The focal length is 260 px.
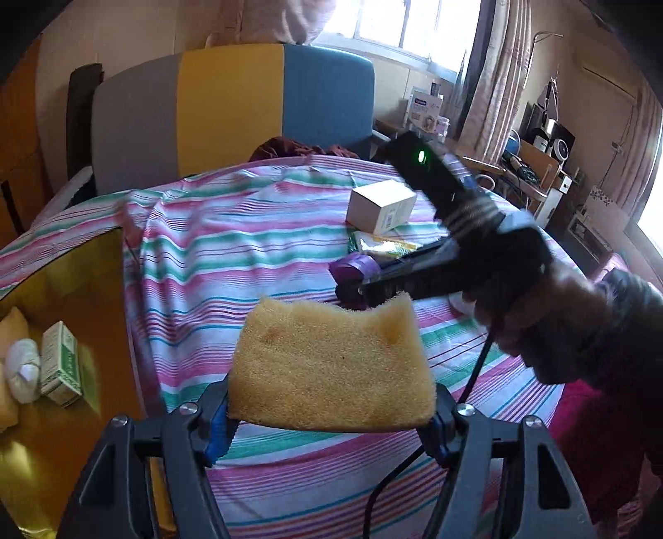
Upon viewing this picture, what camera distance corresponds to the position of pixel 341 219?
1.161ft

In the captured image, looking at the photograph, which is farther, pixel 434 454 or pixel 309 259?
pixel 309 259

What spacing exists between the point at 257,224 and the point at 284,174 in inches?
5.12

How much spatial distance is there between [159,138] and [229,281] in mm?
814

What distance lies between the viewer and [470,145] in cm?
124.2

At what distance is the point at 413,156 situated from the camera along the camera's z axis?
12.8cm

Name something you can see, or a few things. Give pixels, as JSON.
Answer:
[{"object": "gold box", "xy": [62, 290]}]

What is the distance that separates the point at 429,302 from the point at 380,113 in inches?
50.93

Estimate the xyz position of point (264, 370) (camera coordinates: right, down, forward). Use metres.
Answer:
(-0.022, 0.029, 0.087)

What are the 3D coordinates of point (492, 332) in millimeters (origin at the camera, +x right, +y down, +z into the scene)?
(117, 30, 149)

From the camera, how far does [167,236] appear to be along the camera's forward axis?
10.37 inches

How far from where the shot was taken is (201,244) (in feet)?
0.868

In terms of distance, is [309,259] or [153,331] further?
[309,259]

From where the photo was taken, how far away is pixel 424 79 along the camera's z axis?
1.019 meters

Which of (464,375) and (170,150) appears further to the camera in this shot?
(170,150)

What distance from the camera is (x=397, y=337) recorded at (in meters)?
0.094

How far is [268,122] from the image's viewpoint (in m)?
0.746

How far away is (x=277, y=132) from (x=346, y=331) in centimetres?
91.4
